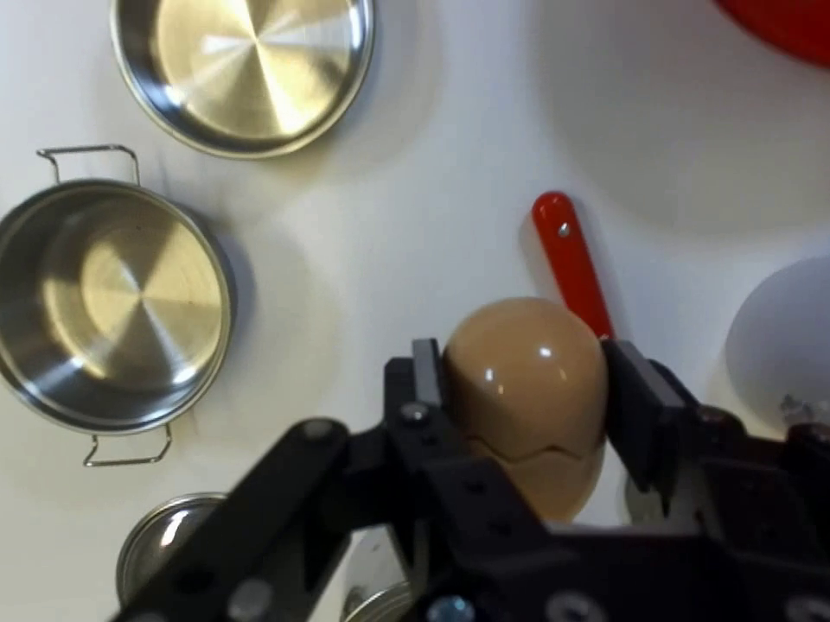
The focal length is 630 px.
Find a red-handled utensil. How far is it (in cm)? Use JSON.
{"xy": [552, 208], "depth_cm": 26.2}
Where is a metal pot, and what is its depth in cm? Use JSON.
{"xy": [103, 283], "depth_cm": 28.8}
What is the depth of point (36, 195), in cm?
24.3
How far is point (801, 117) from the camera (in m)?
0.269
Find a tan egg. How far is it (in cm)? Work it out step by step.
Location: (526, 368)
Edge pixels: (463, 321), (602, 458)
Span in pixels = √((602 - 463)² + (458 - 321)²) = 195 px
True span ≈ 4.8 cm
Distance = focal length × true span / span in pixels = 630 × 4.8 / 195 = 15.5 cm
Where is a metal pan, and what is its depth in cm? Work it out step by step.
Location: (241, 70)
Edge pixels: (125, 79), (363, 79)
Span in pixels = 363 - 125 = 238 px
True span ≈ 9.4 cm
Distance = focal length × true span / span in pixels = 630 × 9.4 / 238 = 24.9 cm
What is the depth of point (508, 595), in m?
0.075
